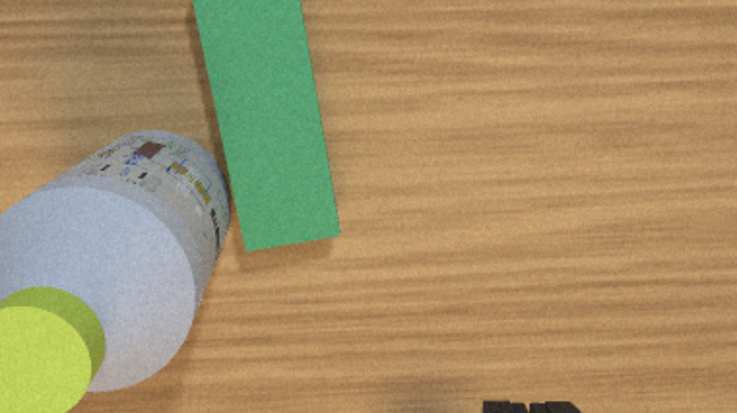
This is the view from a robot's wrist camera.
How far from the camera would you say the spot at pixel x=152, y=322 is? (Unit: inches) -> About 8.1 inches.
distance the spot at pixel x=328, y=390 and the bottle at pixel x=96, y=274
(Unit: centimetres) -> About 17.8 centimetres.
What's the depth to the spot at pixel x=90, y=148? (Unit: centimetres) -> About 31.2 centimetres.
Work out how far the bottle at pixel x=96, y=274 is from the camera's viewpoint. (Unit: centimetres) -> About 19.4 centimetres.
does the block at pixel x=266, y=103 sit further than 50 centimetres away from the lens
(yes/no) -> No.
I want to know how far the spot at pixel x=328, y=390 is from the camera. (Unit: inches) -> About 13.7 inches.
